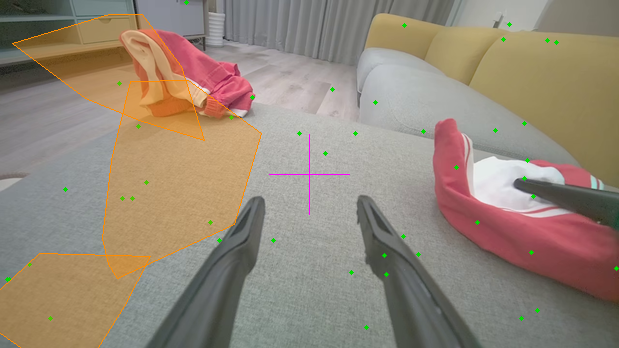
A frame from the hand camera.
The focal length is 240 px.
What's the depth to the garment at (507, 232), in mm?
184

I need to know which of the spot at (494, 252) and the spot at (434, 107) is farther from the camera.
spot at (434, 107)

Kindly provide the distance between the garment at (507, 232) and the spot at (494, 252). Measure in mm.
24

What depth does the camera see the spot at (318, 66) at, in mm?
2852

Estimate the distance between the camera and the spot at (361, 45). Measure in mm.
3234

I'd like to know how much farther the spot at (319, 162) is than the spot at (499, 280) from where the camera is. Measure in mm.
98

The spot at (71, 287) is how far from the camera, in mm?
142

